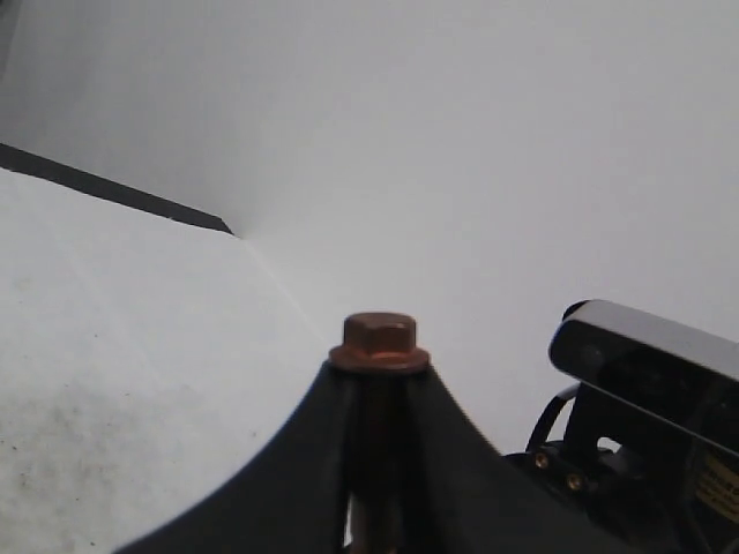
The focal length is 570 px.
Find the distance between point (609, 358) and the camera. Measure in mm. No need to be exact. -> around 184 millimeters
Which is farther from the spot the photo was taken from, point (567, 335) or point (573, 192)? -> point (573, 192)
Okay, how far behind point (181, 377) does point (308, 142) sit (mm)? No need to be exact. -> around 309 millimeters
In this image, which is closer: point (535, 454) or point (715, 128)? -> point (535, 454)
